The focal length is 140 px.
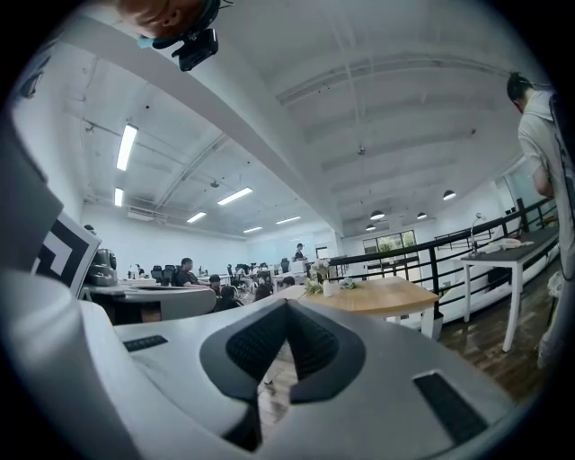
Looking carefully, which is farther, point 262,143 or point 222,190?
point 222,190

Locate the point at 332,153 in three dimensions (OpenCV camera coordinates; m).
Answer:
(1.203, -2.035, 3.272)

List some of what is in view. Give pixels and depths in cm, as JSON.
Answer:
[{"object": "vase", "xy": [327, 289], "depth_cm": 104.3}]

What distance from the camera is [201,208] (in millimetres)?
5289

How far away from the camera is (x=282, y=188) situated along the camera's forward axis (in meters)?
4.822

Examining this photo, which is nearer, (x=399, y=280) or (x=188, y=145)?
(x=399, y=280)

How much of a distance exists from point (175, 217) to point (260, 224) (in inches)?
165.10

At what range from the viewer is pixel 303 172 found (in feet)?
7.324

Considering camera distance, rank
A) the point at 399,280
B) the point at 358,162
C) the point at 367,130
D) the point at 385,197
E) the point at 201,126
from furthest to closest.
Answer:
the point at 385,197
the point at 358,162
the point at 367,130
the point at 201,126
the point at 399,280

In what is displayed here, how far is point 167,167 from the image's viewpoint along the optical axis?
2.558 metres

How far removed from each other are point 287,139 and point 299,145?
0.599 metres

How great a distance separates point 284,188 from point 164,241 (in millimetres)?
5286

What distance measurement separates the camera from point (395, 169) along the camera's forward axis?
3.835 m

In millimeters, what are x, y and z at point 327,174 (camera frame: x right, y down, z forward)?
(1270, -1746, 4108)

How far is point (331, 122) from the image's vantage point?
91.11 inches

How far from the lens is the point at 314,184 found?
9.322ft

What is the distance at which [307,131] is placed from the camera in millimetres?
2531

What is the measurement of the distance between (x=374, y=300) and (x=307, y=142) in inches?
121.24
